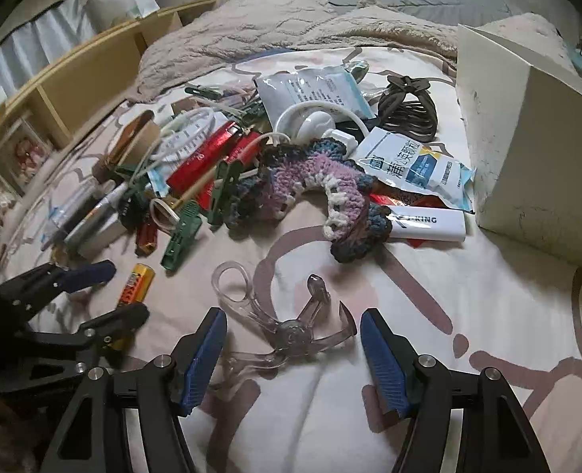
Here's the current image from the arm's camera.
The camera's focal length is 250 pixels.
(1) Tell which is farther away: point (259, 231) or point (377, 370).
Solution: Point (259, 231).
(2) Estimate depth: point (213, 345).
Solution: 94 mm.
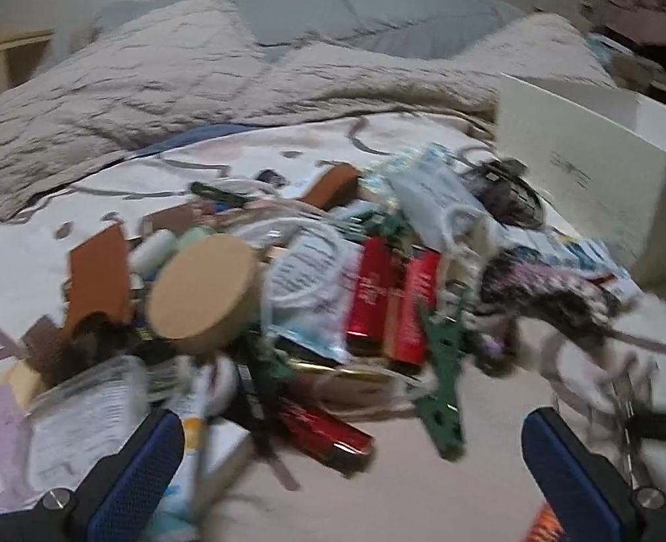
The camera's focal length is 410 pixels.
(3) Tell which is farther away: point (38, 169) or point (487, 432).
Solution: Point (38, 169).
(4) Estimate depth: point (70, 353).
Solution: 190 mm.
